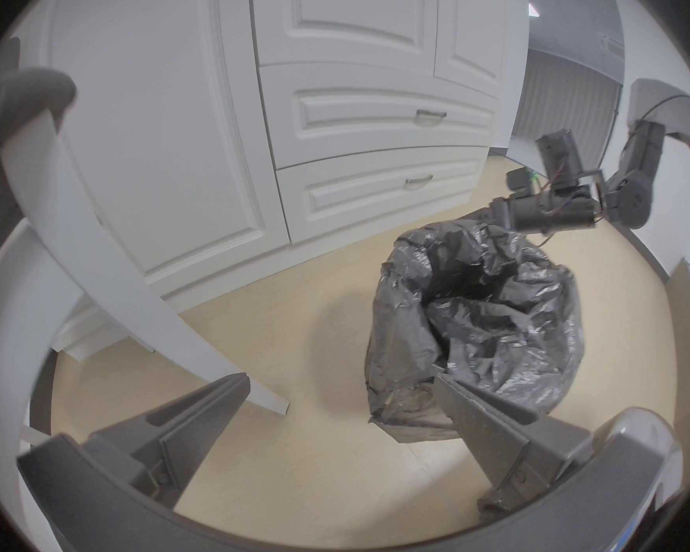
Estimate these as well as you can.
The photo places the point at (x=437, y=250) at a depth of 222 mm.
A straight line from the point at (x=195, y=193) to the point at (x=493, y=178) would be 1568 mm long.
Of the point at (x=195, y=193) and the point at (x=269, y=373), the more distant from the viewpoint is the point at (x=269, y=373).
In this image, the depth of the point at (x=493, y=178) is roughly 1088 mm.
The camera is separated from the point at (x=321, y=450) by 264 mm.
